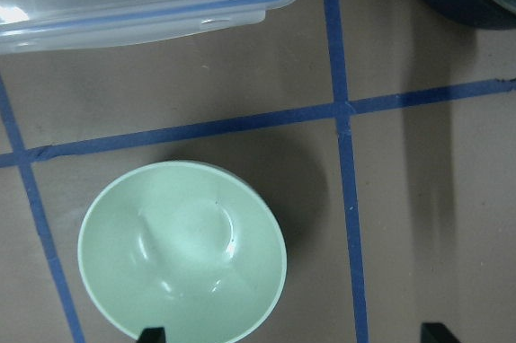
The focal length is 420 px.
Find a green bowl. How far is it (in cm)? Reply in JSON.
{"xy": [182, 250], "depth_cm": 32.4}
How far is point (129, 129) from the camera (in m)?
0.302
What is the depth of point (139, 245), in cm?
31.6
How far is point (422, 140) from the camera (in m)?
0.295
